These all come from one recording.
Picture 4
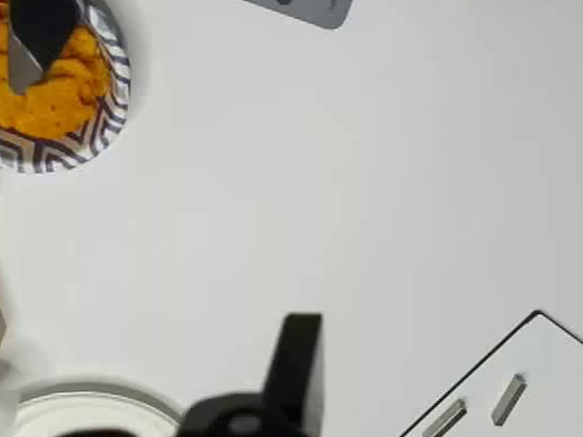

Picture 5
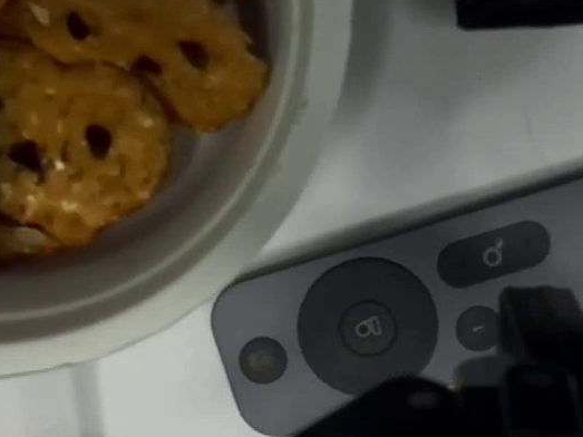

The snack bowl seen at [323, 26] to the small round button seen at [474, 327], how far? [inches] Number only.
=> 4.0
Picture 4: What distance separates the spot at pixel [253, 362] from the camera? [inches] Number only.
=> 31.7
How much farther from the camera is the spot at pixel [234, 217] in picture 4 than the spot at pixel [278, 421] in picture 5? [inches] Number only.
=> 19.4
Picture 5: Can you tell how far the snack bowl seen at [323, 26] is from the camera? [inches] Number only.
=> 6.7
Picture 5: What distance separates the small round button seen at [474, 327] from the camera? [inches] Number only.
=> 8.9
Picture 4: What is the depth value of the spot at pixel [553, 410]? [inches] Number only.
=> 33.6
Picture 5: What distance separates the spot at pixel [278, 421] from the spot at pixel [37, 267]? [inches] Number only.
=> 3.1
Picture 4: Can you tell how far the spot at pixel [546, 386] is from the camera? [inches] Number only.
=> 32.9
